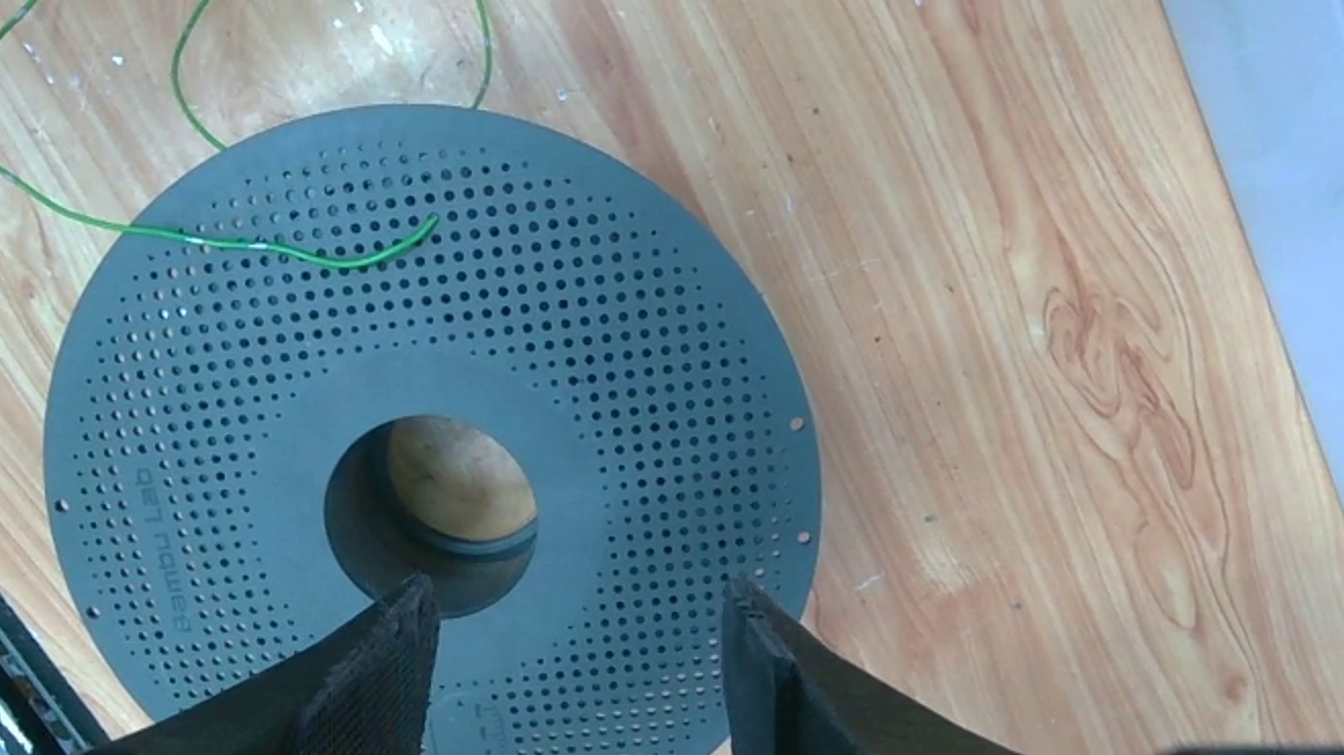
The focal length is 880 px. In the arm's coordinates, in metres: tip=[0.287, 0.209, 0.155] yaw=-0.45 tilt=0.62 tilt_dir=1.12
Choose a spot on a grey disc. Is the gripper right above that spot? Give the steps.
Grey disc: at (568, 325)
Spot straight below the gripper: (593, 488)
Offset right in the picture ≈ -0.006 m
Offset up in the picture ≈ 0.040 m
Picture right, in the arm's axes = (cos(yaw), sin(yaw)) = (cos(-0.45), sin(-0.45)) = (0.900, -0.435)
Picture up, in the arm's axes = (-sin(yaw), cos(yaw)) = (0.435, 0.900)
Move = offset right · picture right + offset up · picture up = -0.006 · (0.900, -0.435) + 0.040 · (0.435, 0.900) = (0.012, 0.039) m
Goal = tip + move = (0.287, 0.209) + (0.012, 0.039) = (0.299, 0.248) m
Distance to move = √(0.012² + 0.039²) = 0.041 m
Lined up (within 0.02 m)? 0.041 ≥ 0.02, so no
